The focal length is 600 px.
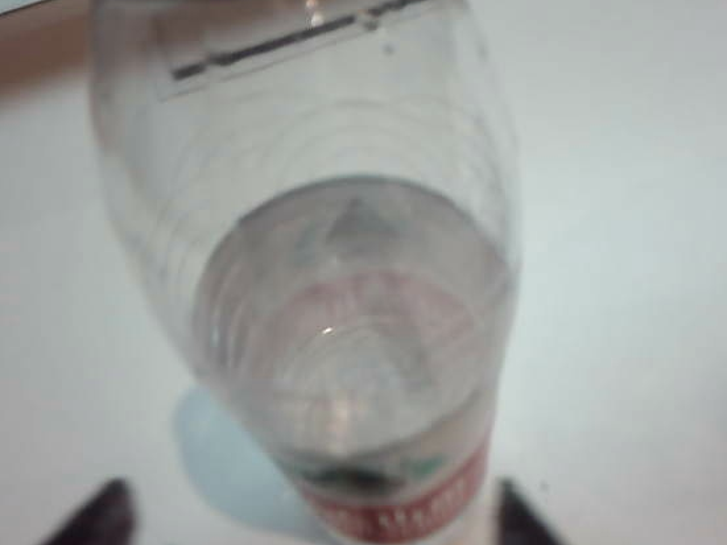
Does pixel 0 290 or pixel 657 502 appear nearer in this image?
pixel 657 502

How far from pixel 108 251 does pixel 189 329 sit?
7.0cm

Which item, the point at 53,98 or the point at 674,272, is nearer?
the point at 674,272

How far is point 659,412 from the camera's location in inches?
8.75

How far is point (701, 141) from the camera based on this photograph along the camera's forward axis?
0.957ft

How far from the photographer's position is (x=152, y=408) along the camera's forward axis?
9.85 inches

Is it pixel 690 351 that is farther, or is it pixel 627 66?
pixel 627 66

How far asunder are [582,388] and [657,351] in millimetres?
34

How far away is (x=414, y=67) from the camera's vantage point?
351mm

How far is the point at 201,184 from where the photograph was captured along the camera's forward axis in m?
0.321

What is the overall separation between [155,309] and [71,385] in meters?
0.046

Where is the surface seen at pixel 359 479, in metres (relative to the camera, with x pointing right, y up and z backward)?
(-0.001, -0.041, -0.120)

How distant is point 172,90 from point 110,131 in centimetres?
4.6

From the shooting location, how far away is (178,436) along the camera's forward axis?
24.2 cm

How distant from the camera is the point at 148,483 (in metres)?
0.233

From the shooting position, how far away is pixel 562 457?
218mm

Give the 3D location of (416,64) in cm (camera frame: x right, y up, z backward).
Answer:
(3.1, 12.3, -35.3)
